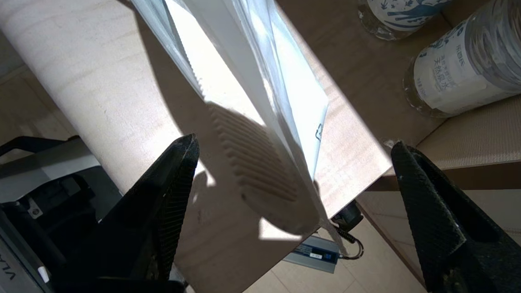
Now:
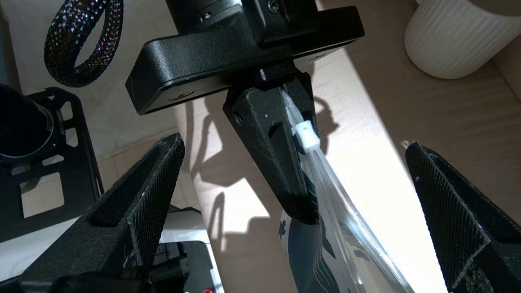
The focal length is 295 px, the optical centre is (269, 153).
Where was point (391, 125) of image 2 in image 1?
out of view
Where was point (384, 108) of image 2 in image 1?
out of view
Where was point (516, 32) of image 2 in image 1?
out of view
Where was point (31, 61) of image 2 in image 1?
out of view
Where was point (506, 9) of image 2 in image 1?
out of view
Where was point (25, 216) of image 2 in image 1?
out of view
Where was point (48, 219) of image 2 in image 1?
out of view
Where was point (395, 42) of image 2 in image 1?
out of view
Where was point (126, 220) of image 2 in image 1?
on the gripper
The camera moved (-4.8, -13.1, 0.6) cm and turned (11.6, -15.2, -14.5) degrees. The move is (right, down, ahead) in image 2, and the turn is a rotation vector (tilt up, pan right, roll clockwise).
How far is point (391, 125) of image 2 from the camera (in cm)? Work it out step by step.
Same point in image 1: out of view, so can't triangulate
Depth ≈ 30.9 cm
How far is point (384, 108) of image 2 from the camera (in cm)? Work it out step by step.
Same point in image 1: out of view, so can't triangulate
Depth ≈ 31.6 cm
